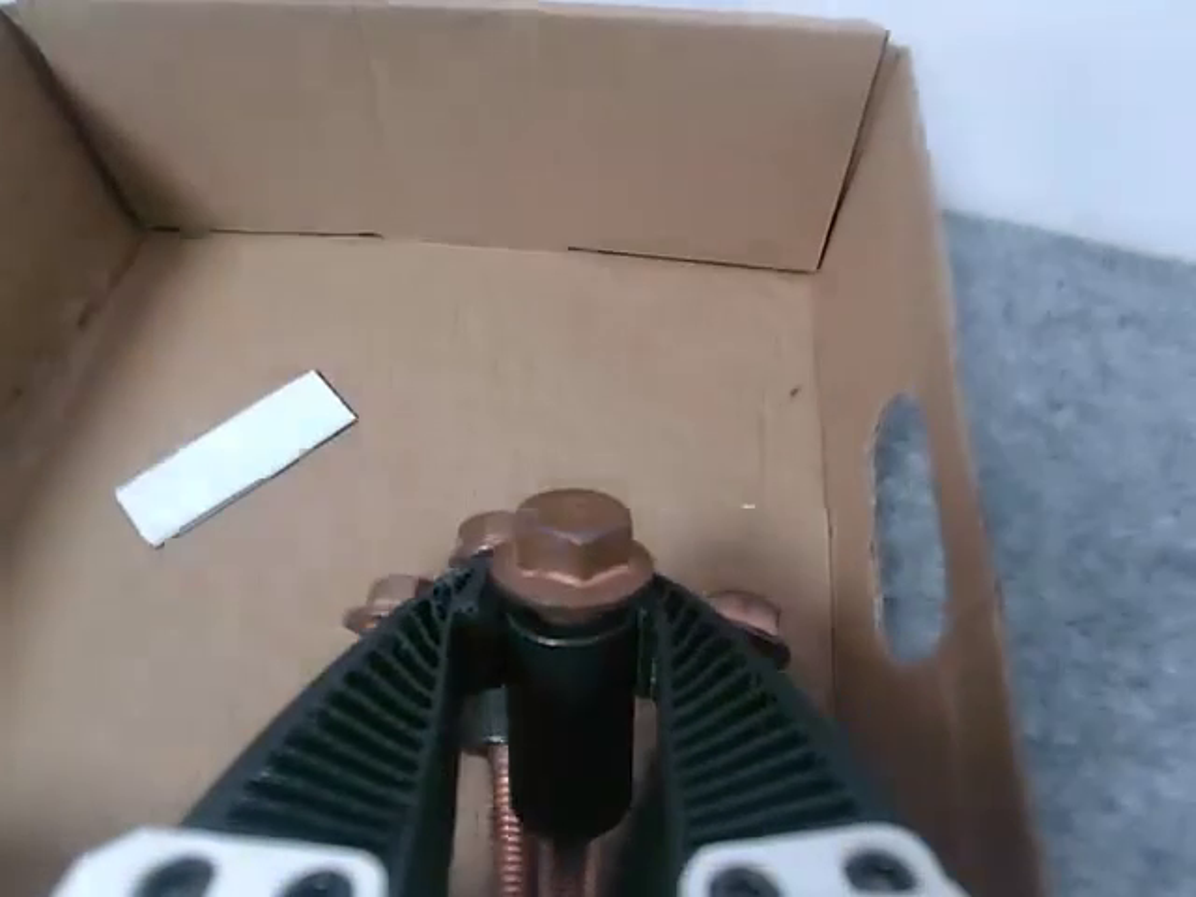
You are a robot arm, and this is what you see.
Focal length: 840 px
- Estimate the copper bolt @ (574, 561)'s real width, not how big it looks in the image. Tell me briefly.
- Looks like 19 mm.
